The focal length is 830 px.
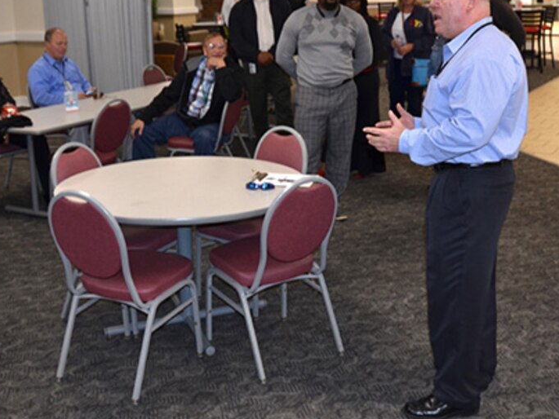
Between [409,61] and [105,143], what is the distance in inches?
123

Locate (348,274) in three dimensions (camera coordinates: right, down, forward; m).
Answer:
(0.40, 0.38, 4.96)

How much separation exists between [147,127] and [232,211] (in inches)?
118

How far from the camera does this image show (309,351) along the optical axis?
393 centimetres

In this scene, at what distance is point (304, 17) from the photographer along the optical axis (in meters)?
5.51

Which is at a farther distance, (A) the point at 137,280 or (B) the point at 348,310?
(B) the point at 348,310

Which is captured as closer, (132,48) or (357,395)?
(357,395)

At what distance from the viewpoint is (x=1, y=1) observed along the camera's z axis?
434 inches

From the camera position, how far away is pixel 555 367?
12.2ft

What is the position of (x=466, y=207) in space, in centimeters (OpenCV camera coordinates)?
(66, -1, 300)

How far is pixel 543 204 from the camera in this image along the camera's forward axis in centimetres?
634

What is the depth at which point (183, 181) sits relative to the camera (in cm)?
407

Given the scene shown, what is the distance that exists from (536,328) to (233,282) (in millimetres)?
1568

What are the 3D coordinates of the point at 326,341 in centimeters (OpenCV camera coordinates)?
(23, 64, 404)

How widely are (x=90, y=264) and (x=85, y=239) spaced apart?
122mm

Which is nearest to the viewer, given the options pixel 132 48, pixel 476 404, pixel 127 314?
pixel 476 404

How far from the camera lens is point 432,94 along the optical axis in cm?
302

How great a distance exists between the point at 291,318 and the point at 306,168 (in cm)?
79

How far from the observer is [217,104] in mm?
6173

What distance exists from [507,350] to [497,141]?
52.9 inches

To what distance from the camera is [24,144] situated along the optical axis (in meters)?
6.44

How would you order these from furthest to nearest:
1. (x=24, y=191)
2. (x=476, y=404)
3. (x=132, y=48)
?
(x=132, y=48) → (x=24, y=191) → (x=476, y=404)

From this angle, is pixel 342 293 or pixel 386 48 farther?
pixel 386 48
